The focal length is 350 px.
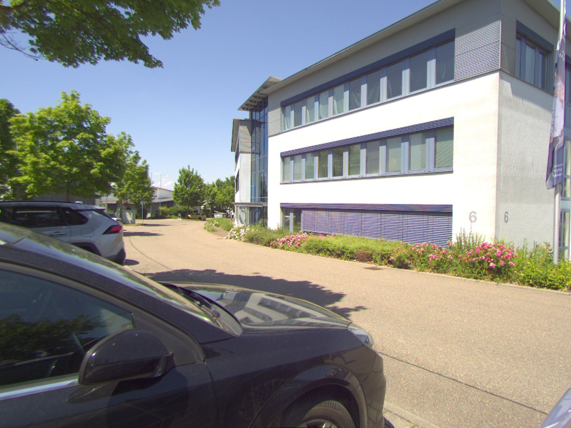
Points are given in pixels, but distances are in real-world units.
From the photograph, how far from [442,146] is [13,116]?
1047 inches

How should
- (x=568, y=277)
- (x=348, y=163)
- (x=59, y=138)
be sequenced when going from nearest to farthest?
1. (x=568, y=277)
2. (x=348, y=163)
3. (x=59, y=138)

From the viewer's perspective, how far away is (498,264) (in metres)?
8.35

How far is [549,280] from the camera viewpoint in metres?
7.50

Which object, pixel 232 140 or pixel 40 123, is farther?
pixel 232 140

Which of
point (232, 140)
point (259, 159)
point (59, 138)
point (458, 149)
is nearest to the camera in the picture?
point (458, 149)

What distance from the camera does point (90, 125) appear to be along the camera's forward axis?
22.2 meters

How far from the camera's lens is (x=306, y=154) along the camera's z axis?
69.6 ft

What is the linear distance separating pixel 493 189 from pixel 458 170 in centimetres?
151

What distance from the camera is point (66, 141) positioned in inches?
842

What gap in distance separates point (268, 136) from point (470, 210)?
15.0 meters

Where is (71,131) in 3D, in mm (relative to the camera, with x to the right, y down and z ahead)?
(-13022, -4888, 22158)

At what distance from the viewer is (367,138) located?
1675 centimetres

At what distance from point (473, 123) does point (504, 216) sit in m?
3.34

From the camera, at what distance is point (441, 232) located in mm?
13692

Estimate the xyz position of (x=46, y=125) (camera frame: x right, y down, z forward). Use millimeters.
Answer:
(-13941, -5006, 21282)

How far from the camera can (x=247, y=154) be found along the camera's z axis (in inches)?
1272

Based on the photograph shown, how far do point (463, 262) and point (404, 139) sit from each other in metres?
7.32

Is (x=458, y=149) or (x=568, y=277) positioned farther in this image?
(x=458, y=149)

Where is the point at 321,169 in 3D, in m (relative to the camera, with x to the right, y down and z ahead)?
(2.14, -2.47, 20.50)

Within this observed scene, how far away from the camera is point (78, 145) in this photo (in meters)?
22.0

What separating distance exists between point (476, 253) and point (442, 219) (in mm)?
5003

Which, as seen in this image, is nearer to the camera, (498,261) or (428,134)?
(498,261)
